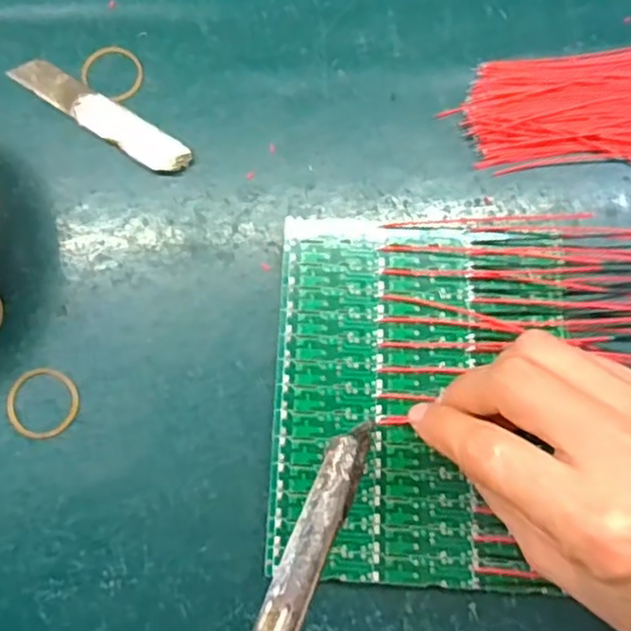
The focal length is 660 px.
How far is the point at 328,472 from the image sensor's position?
251 millimetres

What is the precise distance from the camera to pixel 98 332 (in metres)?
0.308

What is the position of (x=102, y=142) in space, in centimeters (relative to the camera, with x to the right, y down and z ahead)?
(-10.5, -8.6, 31.5)

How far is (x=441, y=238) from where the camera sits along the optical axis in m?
0.302

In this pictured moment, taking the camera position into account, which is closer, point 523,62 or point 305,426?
point 305,426

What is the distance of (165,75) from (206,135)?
0.040 m

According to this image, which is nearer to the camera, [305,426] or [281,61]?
[305,426]

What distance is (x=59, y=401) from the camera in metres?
0.301

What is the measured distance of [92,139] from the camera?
1.033 feet

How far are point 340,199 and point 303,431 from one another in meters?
0.109

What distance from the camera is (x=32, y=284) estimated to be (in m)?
0.310

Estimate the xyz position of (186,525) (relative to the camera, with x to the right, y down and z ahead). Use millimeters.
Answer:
(-56, 89, 299)

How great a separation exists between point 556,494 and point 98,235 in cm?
22.2

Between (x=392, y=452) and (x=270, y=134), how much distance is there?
158 mm

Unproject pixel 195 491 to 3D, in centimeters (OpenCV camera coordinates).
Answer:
(-5.3, 7.6, 30.1)

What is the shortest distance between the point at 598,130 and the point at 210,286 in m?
0.201

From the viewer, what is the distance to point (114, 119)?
31.5 centimetres

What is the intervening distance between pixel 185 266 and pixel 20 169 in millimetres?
98

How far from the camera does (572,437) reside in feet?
0.741

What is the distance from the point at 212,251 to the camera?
0.313m
